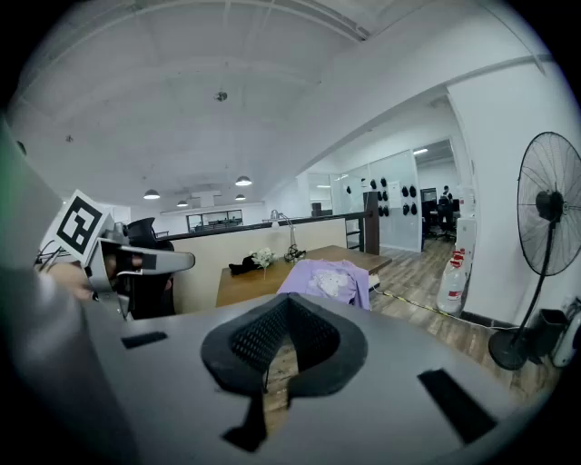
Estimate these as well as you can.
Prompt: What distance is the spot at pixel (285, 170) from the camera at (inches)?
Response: 146.4 in.

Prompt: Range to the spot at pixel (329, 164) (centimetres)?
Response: 426.3 cm.

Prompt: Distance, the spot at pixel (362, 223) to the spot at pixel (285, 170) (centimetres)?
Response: 282.7 cm.

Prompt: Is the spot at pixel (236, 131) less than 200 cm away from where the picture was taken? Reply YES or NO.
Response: NO.

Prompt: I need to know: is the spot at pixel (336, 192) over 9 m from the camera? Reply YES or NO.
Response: NO.

